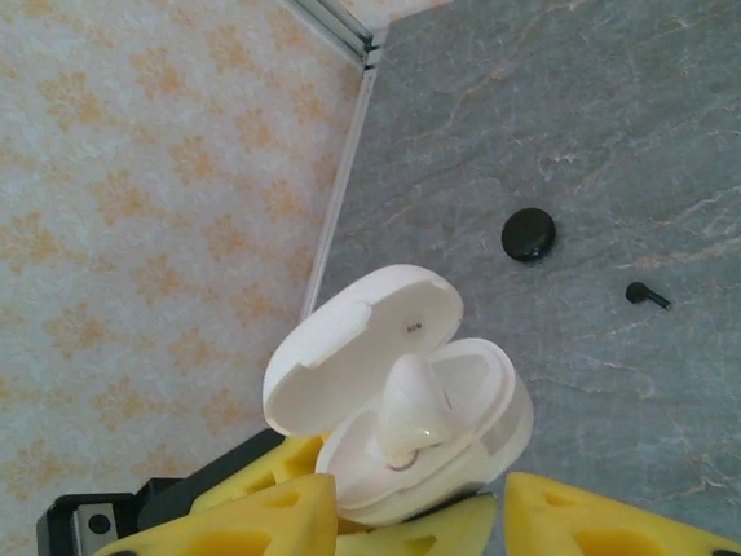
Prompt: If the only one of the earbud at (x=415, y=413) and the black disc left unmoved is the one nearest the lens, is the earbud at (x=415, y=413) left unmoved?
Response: Yes

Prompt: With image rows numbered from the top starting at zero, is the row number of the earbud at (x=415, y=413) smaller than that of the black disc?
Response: No

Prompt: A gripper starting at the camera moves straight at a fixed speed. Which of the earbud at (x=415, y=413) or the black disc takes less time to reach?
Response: The earbud

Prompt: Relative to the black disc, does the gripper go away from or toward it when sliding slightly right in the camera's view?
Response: Toward

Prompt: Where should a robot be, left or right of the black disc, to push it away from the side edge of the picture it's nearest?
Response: Right

